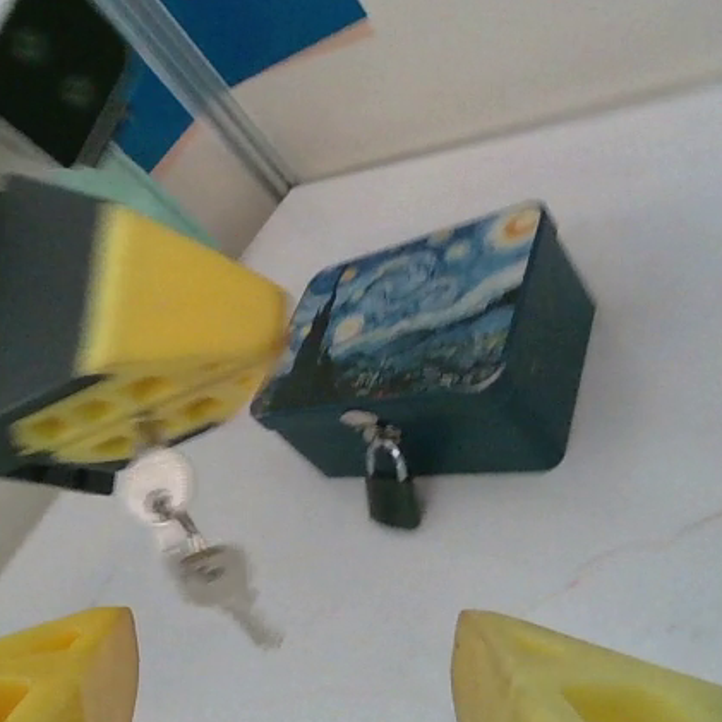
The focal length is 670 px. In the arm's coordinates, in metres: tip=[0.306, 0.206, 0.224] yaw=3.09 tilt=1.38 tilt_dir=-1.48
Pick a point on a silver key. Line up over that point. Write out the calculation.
Silver key: pixel (208, 577)
Where the gripper would land: below the picture
Offset right in the picture: about -0.036 m
Offset up in the picture: about 0.036 m
Picture right, in the arm's axes = (cos(yaw), sin(yaw)) = (cos(3.09), sin(3.09)) = (-0.999, 0.052)
Picture up, in the arm's axes = (-sin(yaw), cos(yaw)) = (-0.052, -0.999)
Move = offset right * picture right + offset up * picture up = -0.036 * (-0.999, 0.052) + 0.036 * (-0.052, -0.999) = (0.034, -0.038) m
Target = tip + move = (0.306, 0.206) + (0.034, -0.038) = (0.340, 0.168) m
Distance to move = sqrt(0.034^2 + (-0.038)^2) = 0.051 m
Lined up already (within 0.02 m)? 0.051 >= 0.02, so no
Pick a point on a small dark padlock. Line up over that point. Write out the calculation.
Small dark padlock: pixel (390, 493)
Where the gripper would land: below the picture
Offset right in the picture: about -0.071 m
Offset up in the picture: about 0.203 m
Picture right, in the arm's axes = (cos(yaw), sin(yaw)) = (cos(3.09), sin(3.09)) = (-0.999, 0.052)
Picture up, in the arm's axes = (-sin(yaw), cos(yaw)) = (-0.052, -0.999)
Move = offset right * picture right + offset up * picture up = -0.071 * (-0.999, 0.052) + 0.203 * (-0.052, -0.999) = (0.060, -0.206) m
Target = tip + move = (0.306, 0.206) + (0.060, -0.206) = (0.366, 0.000) m
Distance to move = sqrt(0.060^2 + (-0.206)^2) = 0.215 m
Lined up already (within 0.02 m)? 0.215 >= 0.02, so no
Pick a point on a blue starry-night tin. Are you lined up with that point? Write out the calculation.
Blue starry-night tin: pixel (453, 342)
Where the gripper would land: below the picture
Offset right in the picture: about 0.000 m
Offset up in the picture: about 0.225 m
Picture right, in the arm's axes = (cos(yaw), sin(yaw)) = (cos(3.09), sin(3.09)) = (-0.999, 0.052)
Picture up, in the arm's axes = (-sin(yaw), cos(yaw)) = (-0.052, -0.999)
Move = offset right * picture right + offset up * picture up = 0.000 * (-0.999, 0.052) + 0.225 * (-0.052, -0.999) = (-0.012, -0.225) m
Target = tip + move = (0.306, 0.206) + (-0.012, -0.225) = (0.294, -0.019) m
Distance to move = sqrt((-0.012)^2 + (-0.225)^2) = 0.225 m
Lined up (within 0.02 m)? 0.225 >= 0.02, so no
